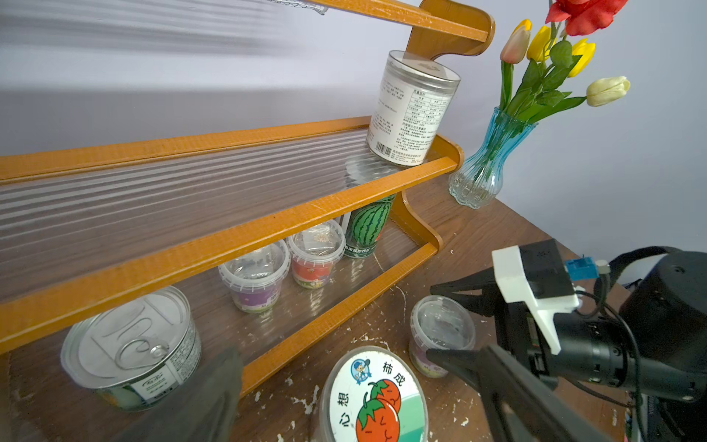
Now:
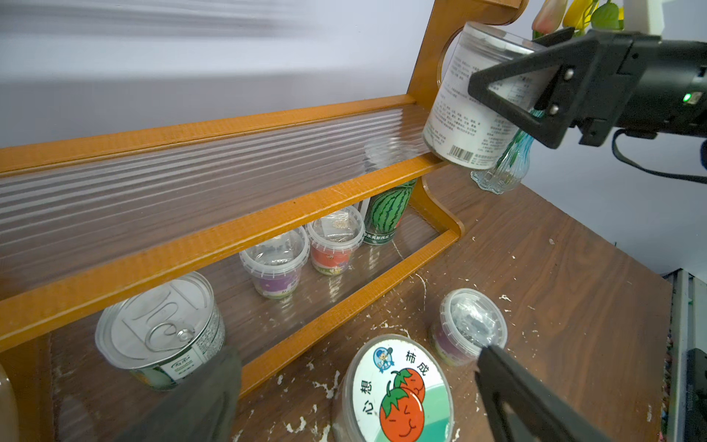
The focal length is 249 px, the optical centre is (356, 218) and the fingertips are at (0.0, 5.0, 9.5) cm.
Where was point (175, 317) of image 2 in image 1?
[149, 333]
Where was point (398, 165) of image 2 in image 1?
[377, 181]
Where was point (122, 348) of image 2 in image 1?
[89, 367]
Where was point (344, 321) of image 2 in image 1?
[324, 334]
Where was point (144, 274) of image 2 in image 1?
[118, 288]
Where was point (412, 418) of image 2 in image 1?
[388, 429]
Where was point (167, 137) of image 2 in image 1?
[147, 151]
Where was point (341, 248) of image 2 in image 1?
[322, 261]
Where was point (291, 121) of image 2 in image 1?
[274, 138]
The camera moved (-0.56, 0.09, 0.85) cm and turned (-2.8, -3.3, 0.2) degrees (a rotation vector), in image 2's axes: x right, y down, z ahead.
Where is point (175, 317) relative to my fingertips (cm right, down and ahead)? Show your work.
Match in image 1: (149, 333)
Lens distortion: small
Without the rotation = (149, 333) rotated by (2.8, 3.3, -0.2) degrees = (176, 315)
Shift in y = 315 - 317 = -2 px, too small to triangulate
Depth ≈ 19.6 cm
Right of the camera ≈ -14.3 cm
Down from the camera ≈ 7.3 cm
Offset = (right, down, depth) - fingertips = (-14.3, 7.3, 19.6) - (0.0, 5.0, 9.5) = (-14.3, 2.3, 10.1) cm
Would the fingertips close on that exact spot? no
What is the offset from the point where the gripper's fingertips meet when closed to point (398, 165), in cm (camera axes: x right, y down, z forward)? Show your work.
Match in image 1: (377, 181)
Lens distortion: small
Without the rotation = (377, 181) rotated by (2.8, 3.3, -0.2) degrees = (392, 168)
Shift in x = 392 - 398 = -6 px, too small to triangulate
Depth ≈ 25.5 cm
Right of the camera ≈ 4.3 cm
Down from the camera ≈ -5.1 cm
Offset = (right, down, depth) - fingertips = (4.3, -5.1, 25.5) - (0.0, 5.0, 9.5) = (4.3, -10.1, 16.0) cm
Would the fingertips close on that exact spot? no
